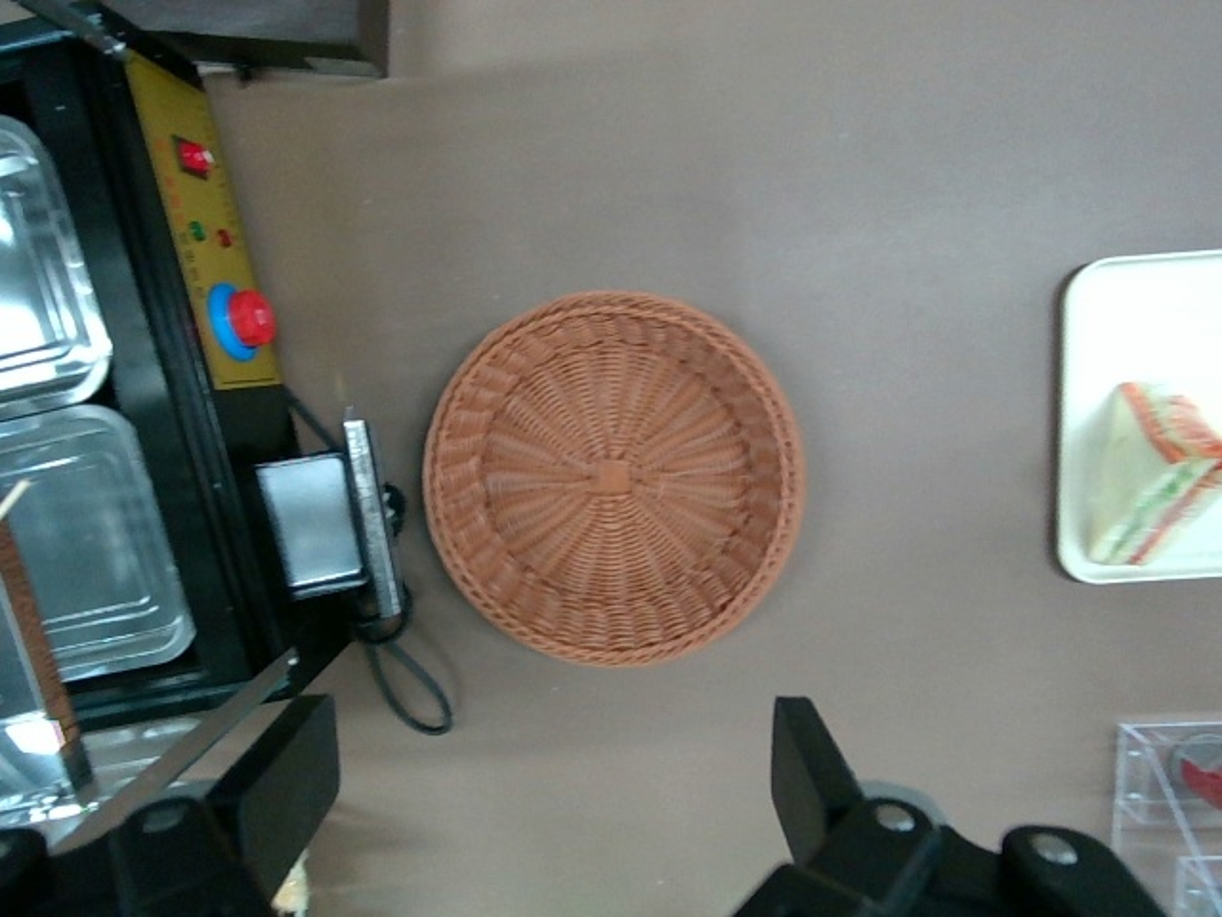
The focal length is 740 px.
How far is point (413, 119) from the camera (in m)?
0.584
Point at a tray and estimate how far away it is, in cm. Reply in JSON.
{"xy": [1142, 316], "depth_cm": 58.6}
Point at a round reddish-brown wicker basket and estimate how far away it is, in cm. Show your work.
Pixel: (617, 482)
Opposite edges: (424, 479), (802, 479)
Size in the image = 802 - 424 = 378 px
Physical size: about 29.0 cm
Depth = focal length * physical size / size in the image = 740 * 29.0 / 378 = 56.8 cm
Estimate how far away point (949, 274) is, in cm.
58.8
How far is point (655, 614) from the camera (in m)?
0.615
